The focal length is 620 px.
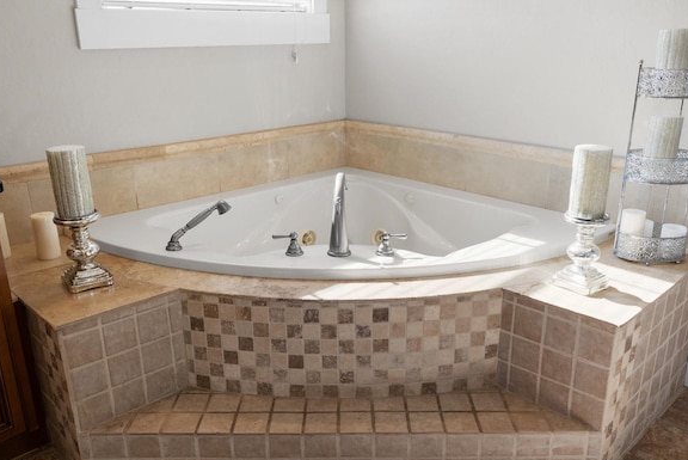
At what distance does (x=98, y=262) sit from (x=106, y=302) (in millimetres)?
367

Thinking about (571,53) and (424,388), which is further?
(571,53)

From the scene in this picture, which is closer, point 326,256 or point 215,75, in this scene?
point 326,256

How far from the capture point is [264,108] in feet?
9.53

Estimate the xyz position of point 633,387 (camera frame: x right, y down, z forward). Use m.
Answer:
(0.85, 0.46, 1.80)

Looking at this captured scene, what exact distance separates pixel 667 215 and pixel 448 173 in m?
0.96

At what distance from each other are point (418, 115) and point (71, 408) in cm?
195

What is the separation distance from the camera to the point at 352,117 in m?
3.25

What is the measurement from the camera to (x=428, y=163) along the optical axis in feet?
9.52

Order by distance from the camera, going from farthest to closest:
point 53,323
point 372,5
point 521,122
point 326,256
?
point 372,5 → point 521,122 → point 326,256 → point 53,323

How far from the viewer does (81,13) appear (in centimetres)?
226

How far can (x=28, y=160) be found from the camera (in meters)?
2.26

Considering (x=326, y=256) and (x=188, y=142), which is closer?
(x=326, y=256)

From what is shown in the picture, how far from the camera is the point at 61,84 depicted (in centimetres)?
229

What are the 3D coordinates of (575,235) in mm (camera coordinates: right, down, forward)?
(819, 21, 2178)

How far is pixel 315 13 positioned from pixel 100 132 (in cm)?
119

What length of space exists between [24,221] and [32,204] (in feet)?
0.22

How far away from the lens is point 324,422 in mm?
1729

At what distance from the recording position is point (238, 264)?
188cm

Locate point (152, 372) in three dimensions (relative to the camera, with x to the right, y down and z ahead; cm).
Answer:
(-56, 41, 180)

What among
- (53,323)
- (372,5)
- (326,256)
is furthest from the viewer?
(372,5)

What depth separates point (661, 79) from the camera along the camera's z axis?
74.8 inches

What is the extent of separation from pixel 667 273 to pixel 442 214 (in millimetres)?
1000
